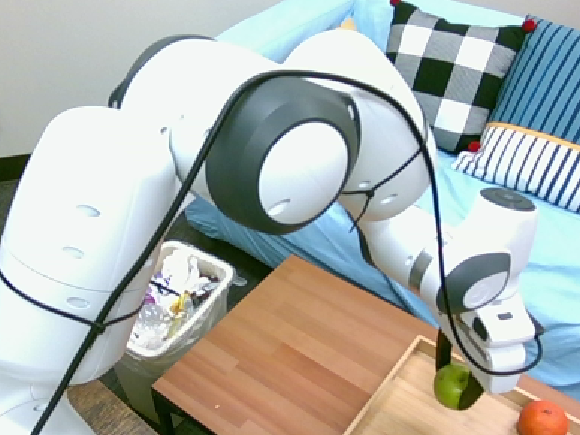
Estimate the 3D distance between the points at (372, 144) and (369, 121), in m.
0.020
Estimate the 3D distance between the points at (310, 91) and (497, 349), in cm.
51.5
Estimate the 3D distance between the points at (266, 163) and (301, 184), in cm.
2.8
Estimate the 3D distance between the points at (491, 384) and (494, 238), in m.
0.207
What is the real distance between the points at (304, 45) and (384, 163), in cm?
11.5
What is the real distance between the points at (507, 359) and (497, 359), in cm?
1.4
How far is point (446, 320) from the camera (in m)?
0.883
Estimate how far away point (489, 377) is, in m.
0.772
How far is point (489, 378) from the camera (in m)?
0.773
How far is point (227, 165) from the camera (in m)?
0.366
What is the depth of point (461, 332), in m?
0.842
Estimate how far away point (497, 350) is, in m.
0.754
